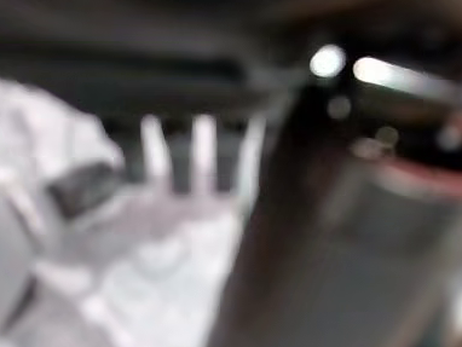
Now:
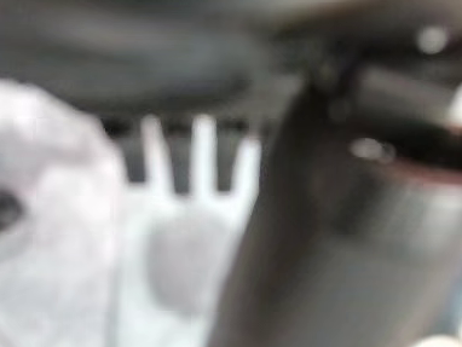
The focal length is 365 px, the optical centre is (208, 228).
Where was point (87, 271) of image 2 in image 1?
[190, 239]
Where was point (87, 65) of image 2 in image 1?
on the gripper
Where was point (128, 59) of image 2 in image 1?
on the gripper
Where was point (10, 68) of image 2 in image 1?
on the gripper
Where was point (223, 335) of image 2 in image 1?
on the gripper
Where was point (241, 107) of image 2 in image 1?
on the gripper
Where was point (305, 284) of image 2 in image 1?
on the gripper
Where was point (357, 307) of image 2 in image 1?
on the gripper
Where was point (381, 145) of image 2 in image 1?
on the gripper
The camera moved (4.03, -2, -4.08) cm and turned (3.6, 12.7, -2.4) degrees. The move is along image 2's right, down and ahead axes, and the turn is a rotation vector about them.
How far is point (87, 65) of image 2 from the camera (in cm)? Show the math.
Same point in image 1: it moves with the camera, so can't triangulate
Depth by eye ≈ 5.8 cm
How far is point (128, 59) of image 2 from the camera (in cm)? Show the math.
Same point in image 1: it moves with the camera, so can't triangulate
Depth by eye ≈ 5.5 cm
